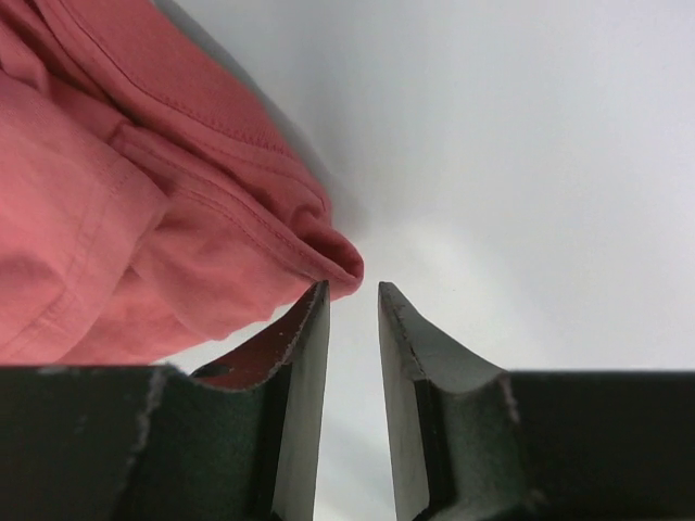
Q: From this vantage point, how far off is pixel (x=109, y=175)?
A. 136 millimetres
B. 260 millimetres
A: A. 136 millimetres
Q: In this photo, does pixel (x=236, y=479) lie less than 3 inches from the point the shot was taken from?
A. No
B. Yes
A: B. Yes
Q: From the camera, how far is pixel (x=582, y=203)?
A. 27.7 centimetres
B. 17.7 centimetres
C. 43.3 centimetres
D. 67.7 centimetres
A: B. 17.7 centimetres
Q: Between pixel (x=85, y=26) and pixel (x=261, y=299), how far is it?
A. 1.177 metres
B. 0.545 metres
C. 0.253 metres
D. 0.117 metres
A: D. 0.117 metres
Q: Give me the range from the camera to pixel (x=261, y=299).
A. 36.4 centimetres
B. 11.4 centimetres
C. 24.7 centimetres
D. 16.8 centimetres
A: D. 16.8 centimetres
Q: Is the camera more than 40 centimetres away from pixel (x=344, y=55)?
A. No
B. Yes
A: A. No
